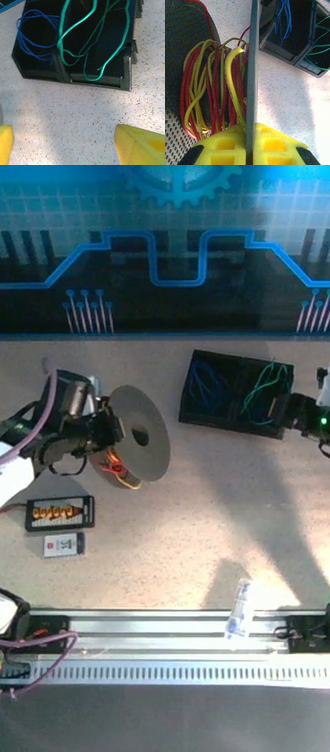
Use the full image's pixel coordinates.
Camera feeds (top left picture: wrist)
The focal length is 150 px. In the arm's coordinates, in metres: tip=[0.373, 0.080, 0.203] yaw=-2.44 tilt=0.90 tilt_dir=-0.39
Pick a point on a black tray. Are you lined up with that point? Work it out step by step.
Black tray: pixel (98, 81)
Going straight down, the gripper lands at: (119, 126)
Error right in the picture ≈ -0.020 m
Error up in the picture ≈ 0.074 m
Picture right, in the arm's axes = (cos(yaw), sin(yaw)) = (cos(-2.44), sin(-2.44)) = (-0.764, -0.645)
Picture up, in the arm's axes = (-sin(yaw), cos(yaw)) = (0.645, -0.764)
Move = error right × picture right + error up × picture up = -0.020 × (-0.764, -0.645) + 0.074 × (0.645, -0.764) = (0.063, -0.044) m
Target = tip + move = (0.373, 0.080) + (0.063, -0.044) = (0.436, 0.036) m
Length of the move = √(0.063² + (-0.044)²) = 0.077 m
Lined up (within 0.02 m)? 0.077 ≥ 0.02, so no
